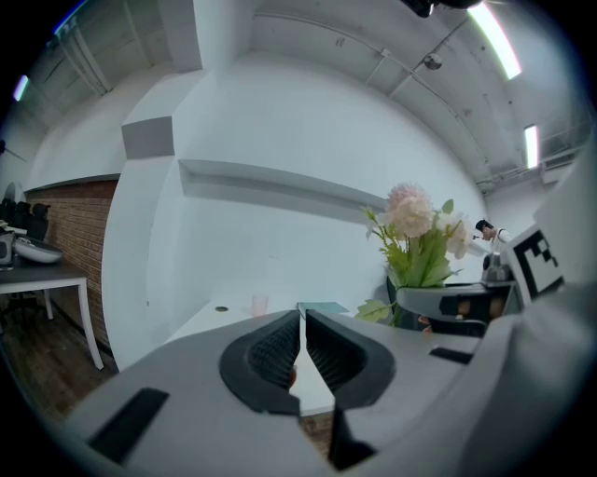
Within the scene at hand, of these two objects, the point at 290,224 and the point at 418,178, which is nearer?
the point at 290,224

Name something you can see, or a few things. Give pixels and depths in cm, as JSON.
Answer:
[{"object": "flowers", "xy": [414, 229], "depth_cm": 12.6}]

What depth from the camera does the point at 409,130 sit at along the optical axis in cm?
101.9

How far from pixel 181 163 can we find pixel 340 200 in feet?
3.177

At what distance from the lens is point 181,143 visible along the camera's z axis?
1.705 ft

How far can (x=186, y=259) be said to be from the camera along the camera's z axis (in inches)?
25.54

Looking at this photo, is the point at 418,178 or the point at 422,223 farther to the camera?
the point at 418,178

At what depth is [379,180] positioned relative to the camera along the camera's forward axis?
2.637ft

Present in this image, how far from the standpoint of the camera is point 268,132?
65.8 centimetres

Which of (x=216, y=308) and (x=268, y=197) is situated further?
(x=268, y=197)

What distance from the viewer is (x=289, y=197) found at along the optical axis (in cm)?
81.7

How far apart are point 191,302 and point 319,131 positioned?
1.245m

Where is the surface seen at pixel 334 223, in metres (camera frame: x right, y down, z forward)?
(0.220, -0.099, 0.870)

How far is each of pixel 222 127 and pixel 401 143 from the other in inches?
54.51

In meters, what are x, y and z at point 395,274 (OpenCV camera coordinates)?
(0.124, 0.046, 0.159)

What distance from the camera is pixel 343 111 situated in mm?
811

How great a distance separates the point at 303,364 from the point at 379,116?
170.2 cm

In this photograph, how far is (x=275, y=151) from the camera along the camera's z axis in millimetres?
658
